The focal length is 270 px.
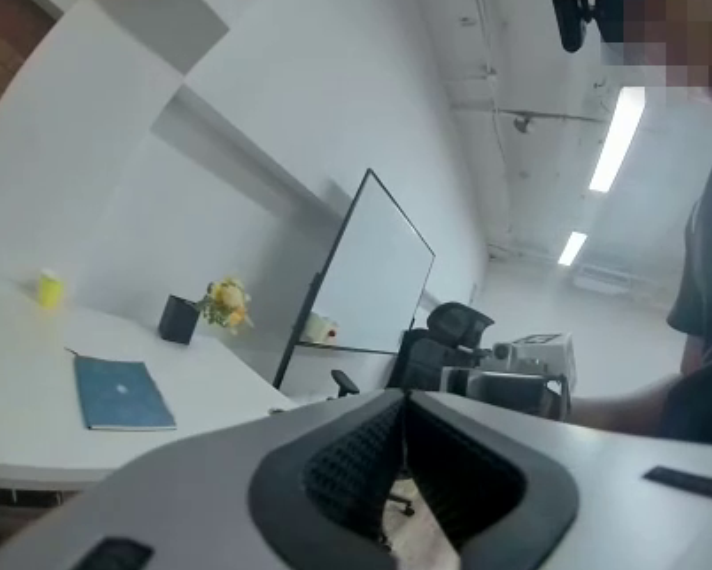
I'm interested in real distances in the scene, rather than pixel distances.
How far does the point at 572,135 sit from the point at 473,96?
45.32 inches

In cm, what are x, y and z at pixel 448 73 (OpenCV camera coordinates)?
(71.6, -177.7, 174.6)

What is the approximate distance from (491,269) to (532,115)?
4.121 meters

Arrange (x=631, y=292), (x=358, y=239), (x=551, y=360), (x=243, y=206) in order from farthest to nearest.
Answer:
1. (x=631, y=292)
2. (x=358, y=239)
3. (x=243, y=206)
4. (x=551, y=360)

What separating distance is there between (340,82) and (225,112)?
64.6cm

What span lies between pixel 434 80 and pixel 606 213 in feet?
9.682

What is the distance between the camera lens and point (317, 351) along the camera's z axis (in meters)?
1.807

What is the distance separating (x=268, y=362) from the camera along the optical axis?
4.823ft

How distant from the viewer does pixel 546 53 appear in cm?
124.2

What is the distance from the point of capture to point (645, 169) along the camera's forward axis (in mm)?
1631

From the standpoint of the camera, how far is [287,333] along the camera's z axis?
1539mm

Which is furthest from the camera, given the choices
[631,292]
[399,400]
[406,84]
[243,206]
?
[631,292]

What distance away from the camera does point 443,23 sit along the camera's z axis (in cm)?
135.7

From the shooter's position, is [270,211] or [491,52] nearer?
[270,211]

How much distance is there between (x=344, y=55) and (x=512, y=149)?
94.74 inches

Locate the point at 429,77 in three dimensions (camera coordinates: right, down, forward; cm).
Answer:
(52.5, -165.1, 169.7)

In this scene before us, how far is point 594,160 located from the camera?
198.3 cm

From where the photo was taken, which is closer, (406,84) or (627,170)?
(406,84)

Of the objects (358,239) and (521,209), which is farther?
(521,209)

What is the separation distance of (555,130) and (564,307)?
377.8 cm

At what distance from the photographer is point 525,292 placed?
481.0 cm

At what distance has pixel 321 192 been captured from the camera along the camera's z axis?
4.119ft

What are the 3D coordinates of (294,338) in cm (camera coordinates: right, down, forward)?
(-26.6, 23.4, 115.8)
